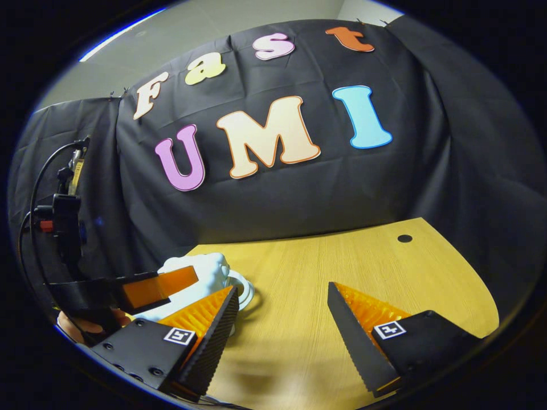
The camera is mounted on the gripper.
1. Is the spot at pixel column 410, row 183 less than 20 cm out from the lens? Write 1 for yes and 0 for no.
0
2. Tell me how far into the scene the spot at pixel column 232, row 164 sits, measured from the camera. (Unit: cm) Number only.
69.5
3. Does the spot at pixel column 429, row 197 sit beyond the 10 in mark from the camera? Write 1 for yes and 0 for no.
1
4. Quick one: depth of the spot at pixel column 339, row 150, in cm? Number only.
59.6
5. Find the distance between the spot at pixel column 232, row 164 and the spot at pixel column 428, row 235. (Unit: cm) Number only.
81.1
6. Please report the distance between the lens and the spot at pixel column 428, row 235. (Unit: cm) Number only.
46.4
